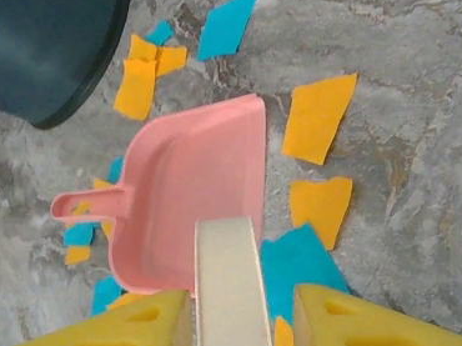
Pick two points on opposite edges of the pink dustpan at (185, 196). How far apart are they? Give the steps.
Actual span ≈ 15.4 cm
Edges: (109, 258), (265, 131)
Span in the image = √((265 - 109)² + (258 - 131)²) = 201 px
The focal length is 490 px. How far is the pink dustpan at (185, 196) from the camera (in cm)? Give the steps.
Depth = focal length × actual span / span in the image = 490 × 15.4 / 201 = 37.5 cm
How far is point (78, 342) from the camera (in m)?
0.072
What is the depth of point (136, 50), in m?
0.511
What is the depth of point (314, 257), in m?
0.289
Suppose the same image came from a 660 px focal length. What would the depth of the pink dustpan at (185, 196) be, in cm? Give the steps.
Depth = focal length × actual span / span in the image = 660 × 15.4 / 201 = 50.6 cm
